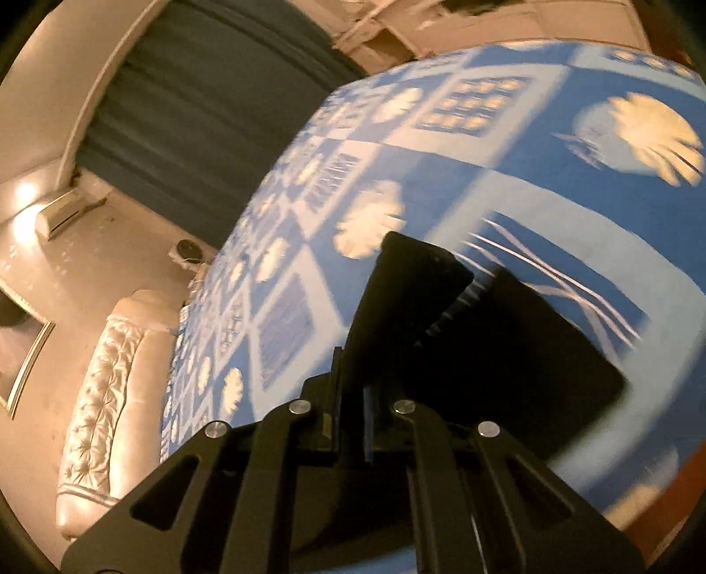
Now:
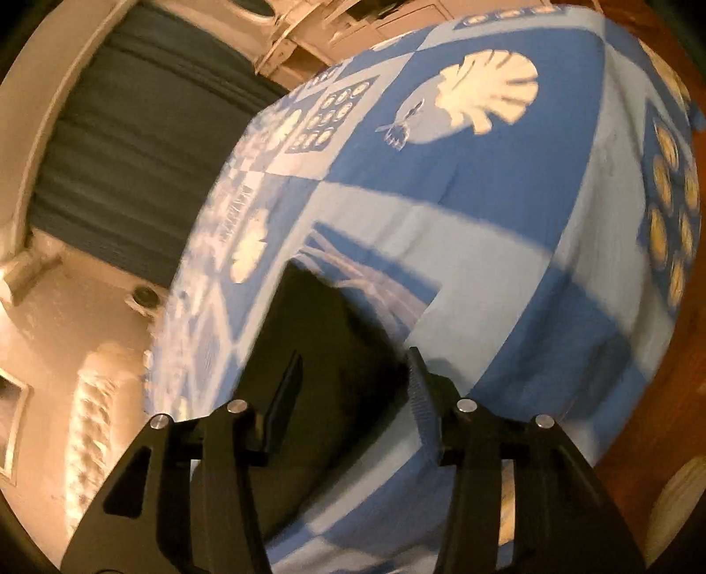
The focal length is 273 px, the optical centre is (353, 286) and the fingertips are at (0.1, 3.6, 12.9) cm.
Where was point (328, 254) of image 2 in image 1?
[519, 254]
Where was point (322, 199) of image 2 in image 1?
[496, 190]
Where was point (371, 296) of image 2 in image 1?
[588, 312]
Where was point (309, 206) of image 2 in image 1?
[477, 193]
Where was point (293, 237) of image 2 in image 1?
[454, 223]
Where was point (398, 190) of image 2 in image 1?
[605, 212]
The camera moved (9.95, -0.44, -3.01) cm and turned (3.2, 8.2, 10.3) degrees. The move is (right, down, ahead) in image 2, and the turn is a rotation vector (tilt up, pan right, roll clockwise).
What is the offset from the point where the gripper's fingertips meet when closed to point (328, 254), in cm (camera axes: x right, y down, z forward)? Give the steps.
In image 1: (519, 254)
Lens distortion: too large to triangulate
Estimated depth ≈ 19.9 cm
Right of the camera = (x - centre x) * depth / focal length = (328 - 353) * 19.9 / 273 = -1.8 cm
Down from the camera = (y - centre y) * depth / focal length = (254 - 286) * 19.9 / 273 = -2.3 cm
From the fingertips = (right, down, depth) - fingertips = (-1.8, -2.3, 19.9) - (0.1, 3.6, 12.9) = (-1.9, -5.9, 7.0) cm
Would closing now pinch that exact spot? no
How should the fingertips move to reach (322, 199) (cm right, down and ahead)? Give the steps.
In image 1: (496, 190)
Lens distortion: too large to triangulate
Estimated depth ≈ 23.2 cm
Right of the camera ≈ -2.8 cm
Down from the camera ≈ -7.7 cm
From the fingertips = (right, down, depth) - fingertips = (-2.8, -7.7, 23.2) - (0.1, 3.6, 12.9) = (-2.9, -11.3, 10.3) cm
Would closing now pinch that exact spot? no
